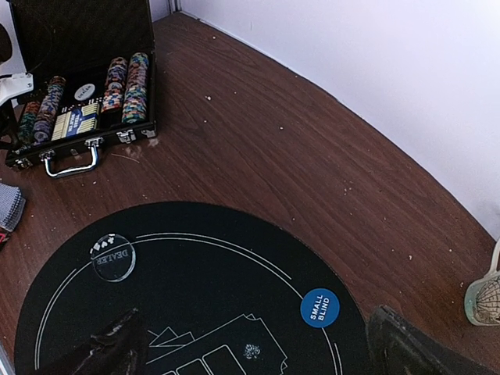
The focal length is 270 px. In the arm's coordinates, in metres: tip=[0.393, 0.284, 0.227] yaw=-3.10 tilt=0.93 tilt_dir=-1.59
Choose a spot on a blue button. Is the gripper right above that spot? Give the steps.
Blue button: pixel (320, 306)
Where the gripper would land: (244, 324)
Offset right in the image ≈ 0.091 m
Offset up in the image ≈ 0.017 m
Image right, in the arm's axes = (cos(yaw), sin(yaw)) = (cos(-3.10), sin(-3.10)) = (-0.999, -0.042)
Image up, in the arm's axes = (-sin(yaw), cos(yaw)) = (0.042, -0.999)
Move = offset right * image right + offset up * image up = 0.091 * (-0.999, -0.042) + 0.017 * (0.042, -0.999) = (-0.090, -0.021) m
Goal = tip + move = (0.393, 0.284) + (-0.090, -0.021) = (0.303, 0.263) m
Distance to move = sqrt((-0.090)^2 + (-0.021)^2) = 0.092 m
Lined up (within 0.02 m)? 0.092 >= 0.02, so no
